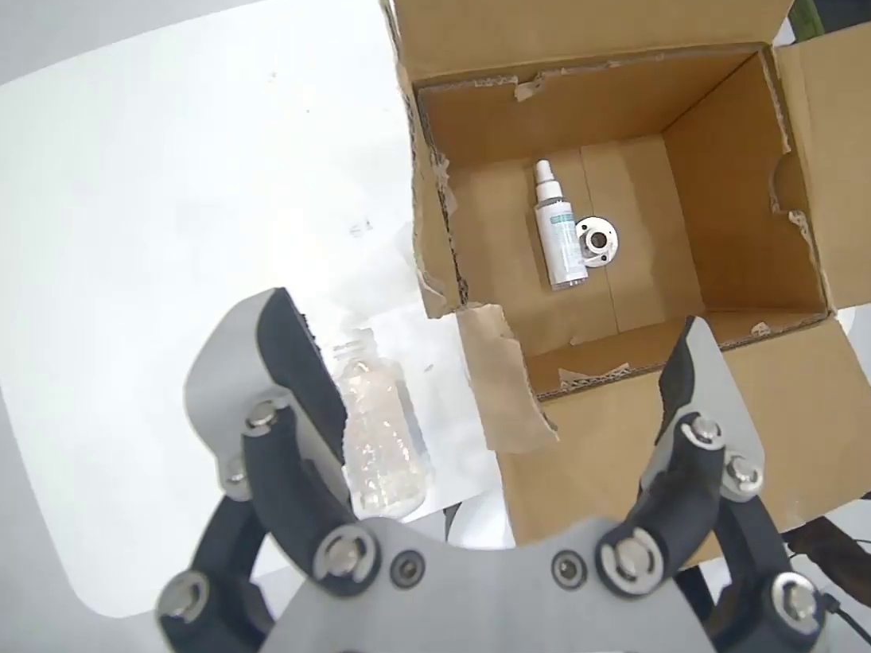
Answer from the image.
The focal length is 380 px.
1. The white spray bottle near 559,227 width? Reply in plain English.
Close to 40 mm.
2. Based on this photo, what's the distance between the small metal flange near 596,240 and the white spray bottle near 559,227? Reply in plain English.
Roughly 56 mm.
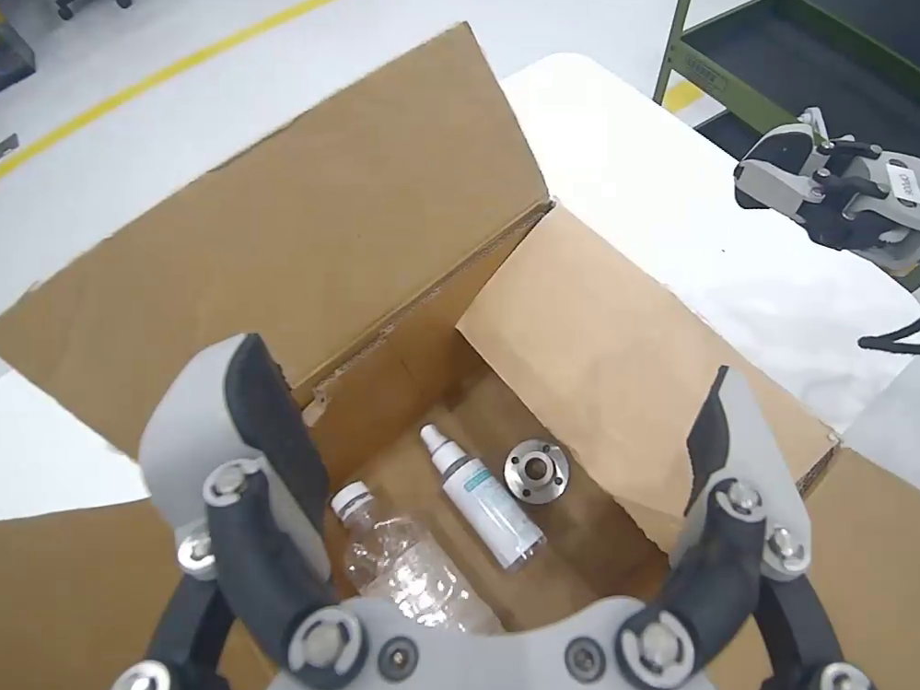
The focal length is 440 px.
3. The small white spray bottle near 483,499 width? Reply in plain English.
Close to 40 mm.
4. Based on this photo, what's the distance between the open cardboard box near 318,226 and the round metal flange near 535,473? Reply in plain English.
Roughly 258 mm.
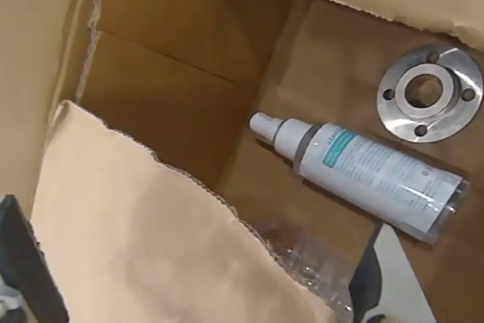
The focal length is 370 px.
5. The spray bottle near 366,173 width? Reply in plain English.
Close to 39 mm.
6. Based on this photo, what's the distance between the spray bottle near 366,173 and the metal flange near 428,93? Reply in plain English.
Roughly 57 mm.
